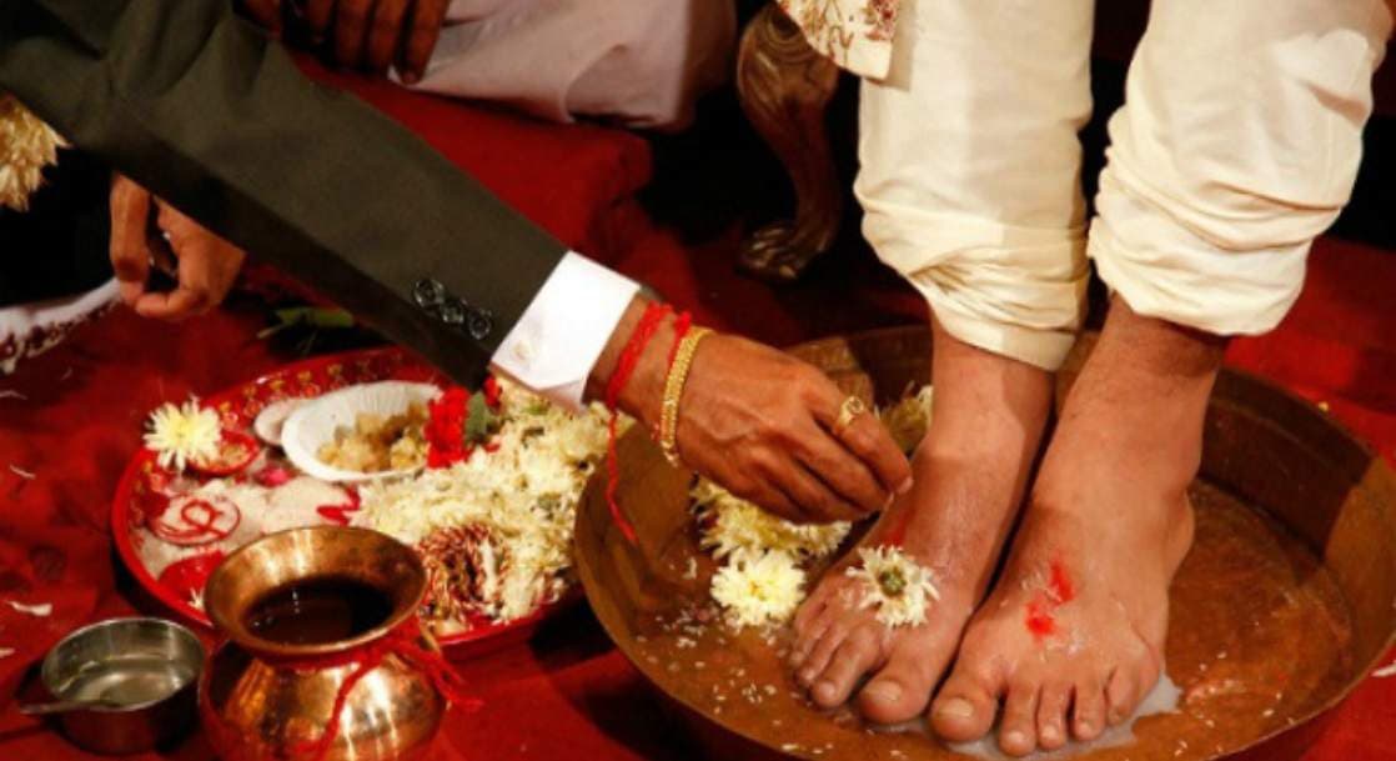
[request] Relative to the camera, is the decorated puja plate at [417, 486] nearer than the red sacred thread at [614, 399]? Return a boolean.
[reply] false
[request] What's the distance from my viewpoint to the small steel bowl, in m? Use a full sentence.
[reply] The camera is separated from the small steel bowl by 1.52 m.
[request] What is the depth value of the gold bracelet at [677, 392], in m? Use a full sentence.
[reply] Measured from the camera, the gold bracelet at [677, 392] is 1.39 m away.
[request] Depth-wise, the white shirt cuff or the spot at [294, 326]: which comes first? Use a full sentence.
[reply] Comparing the white shirt cuff with the spot at [294, 326], the nearer to the camera is the white shirt cuff.
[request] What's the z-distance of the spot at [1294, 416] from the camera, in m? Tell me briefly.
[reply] The spot at [1294, 416] is at a depth of 1.61 m.
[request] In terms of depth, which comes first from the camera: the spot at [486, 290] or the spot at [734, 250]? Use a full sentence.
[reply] When the spot at [486, 290] and the spot at [734, 250] are compared by distance to the camera, the closer is the spot at [486, 290].
